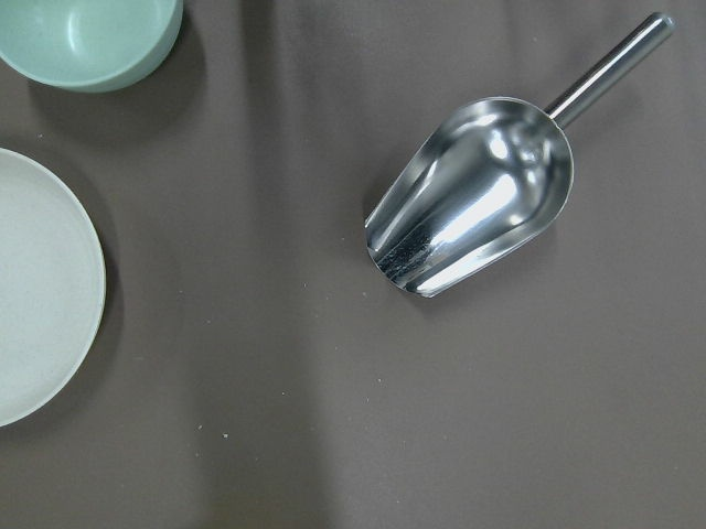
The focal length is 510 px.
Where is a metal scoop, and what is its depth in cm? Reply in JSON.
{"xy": [474, 198], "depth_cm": 34.9}
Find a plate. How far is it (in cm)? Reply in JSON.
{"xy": [39, 287], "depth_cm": 37.5}
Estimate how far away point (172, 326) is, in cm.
37.4
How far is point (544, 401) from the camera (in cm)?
36.5
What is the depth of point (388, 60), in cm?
37.9
